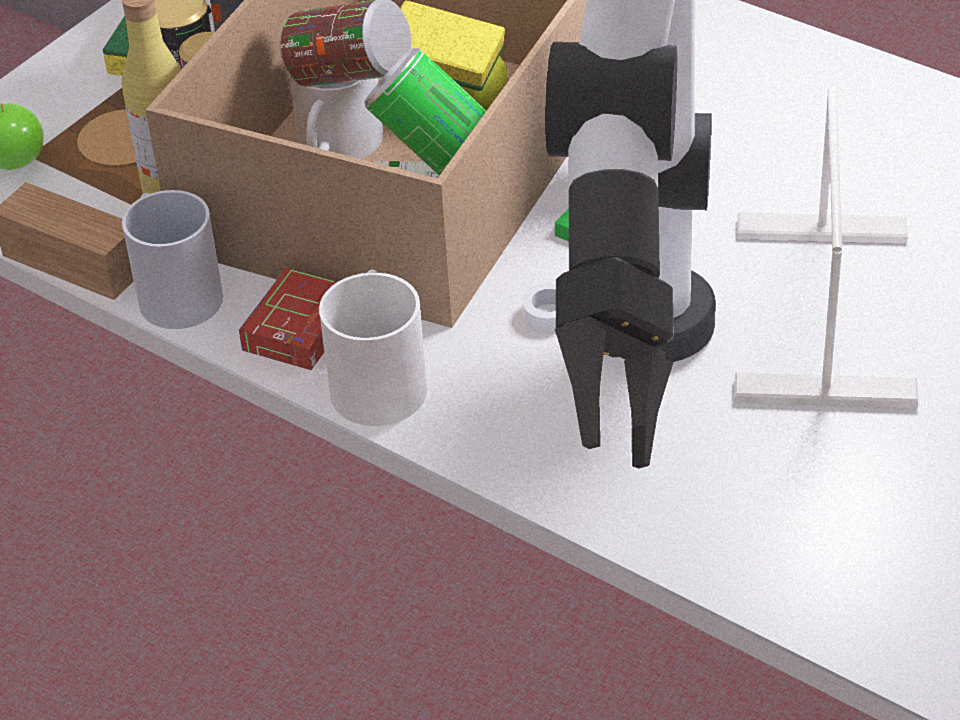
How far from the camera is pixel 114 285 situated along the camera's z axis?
2.109 meters

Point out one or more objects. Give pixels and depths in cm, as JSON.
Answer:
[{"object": "block", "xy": [65, 240], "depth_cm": 209.7}, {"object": "box", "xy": [288, 320], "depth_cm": 204.3}]

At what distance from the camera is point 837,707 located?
267.0 cm

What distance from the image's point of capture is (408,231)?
78.96 inches

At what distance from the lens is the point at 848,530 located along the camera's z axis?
186.3cm

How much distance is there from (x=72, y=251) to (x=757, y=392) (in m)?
0.654

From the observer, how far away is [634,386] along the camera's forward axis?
5.155 feet

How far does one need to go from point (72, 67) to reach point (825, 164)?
830 millimetres

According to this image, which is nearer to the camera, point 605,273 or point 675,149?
point 605,273

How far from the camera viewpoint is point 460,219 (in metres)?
2.013

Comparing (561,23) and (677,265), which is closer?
(677,265)

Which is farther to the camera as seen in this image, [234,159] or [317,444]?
[317,444]

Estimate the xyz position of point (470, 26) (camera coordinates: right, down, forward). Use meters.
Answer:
(-0.009, -0.333, 2.236)

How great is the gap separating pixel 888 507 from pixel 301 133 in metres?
0.727

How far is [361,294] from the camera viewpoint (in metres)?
1.982

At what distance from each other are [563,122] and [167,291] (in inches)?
22.85

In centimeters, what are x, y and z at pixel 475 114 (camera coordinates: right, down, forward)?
(-0.4, -22.6, 205.8)

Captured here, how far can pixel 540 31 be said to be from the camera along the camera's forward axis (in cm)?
231.1
